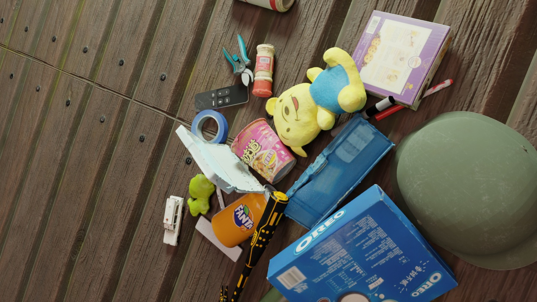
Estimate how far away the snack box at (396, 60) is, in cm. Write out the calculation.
Opposite edges: (415, 18), (378, 96)
Actual span across the line of sight ~ 15.5 cm
Span in pixels = sqrt((415 - 378)**2 + (96 - 18)**2) = 86 px
Focal length ~ 380 px
Depth = focal length * actual span / span in pixels = 380 * 15.5 / 86 = 68.5 cm
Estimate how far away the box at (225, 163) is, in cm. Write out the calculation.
Opposite edges: (182, 125), (246, 193)
Actual span across the line of sight ~ 18.6 cm
Span in pixels = sqrt((246 - 182)**2 + (193 - 125)**2) = 93 px
Depth = focal length * actual span / span in pixels = 380 * 18.6 / 93 = 76.0 cm
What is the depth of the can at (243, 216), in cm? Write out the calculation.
Opposite edges: (213, 231), (275, 189)
Actual span across the line of sight ~ 15.3 cm
Span in pixels = sqrt((275 - 213)**2 + (231 - 189)**2) = 75 px
Depth = focal length * actual span / span in pixels = 380 * 15.3 / 75 = 77.5 cm
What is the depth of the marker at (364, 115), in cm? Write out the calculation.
Opposite edges: (331, 135), (393, 98)
Actual span across the line of sight ~ 13.2 cm
Span in pixels = sqrt((393 - 331)**2 + (135 - 98)**2) = 72 px
Depth = focal length * actual span / span in pixels = 380 * 13.2 / 72 = 69.7 cm
